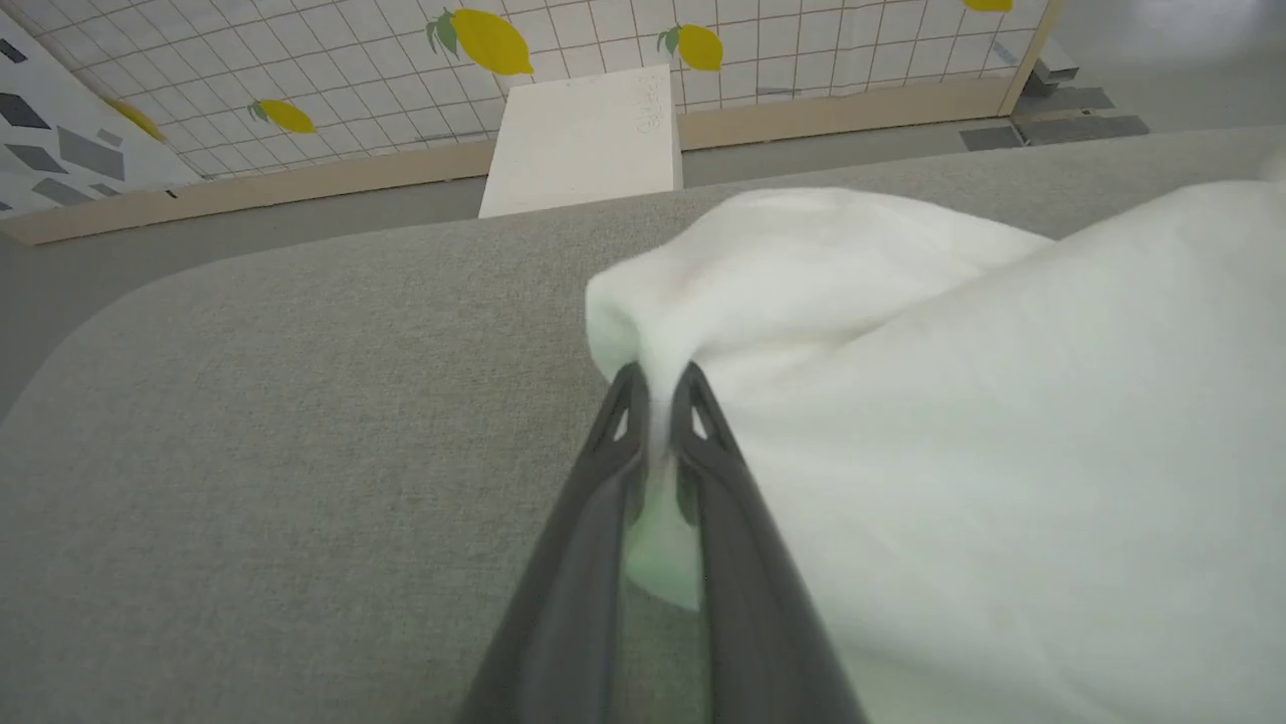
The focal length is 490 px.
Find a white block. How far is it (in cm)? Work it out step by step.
Position in the image: (587, 147)
Opposite edges: (494, 152), (675, 126)
Span in pixels = √((675 - 494)² + (152 - 126)²) = 183 px
Actual span ≈ 22.7 cm
Distance = focal length · actual span / span in pixels = 490 · 22.7 / 183 = 60.8 cm
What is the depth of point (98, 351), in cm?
23.4
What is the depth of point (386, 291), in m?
0.21
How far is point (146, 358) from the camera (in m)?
0.22
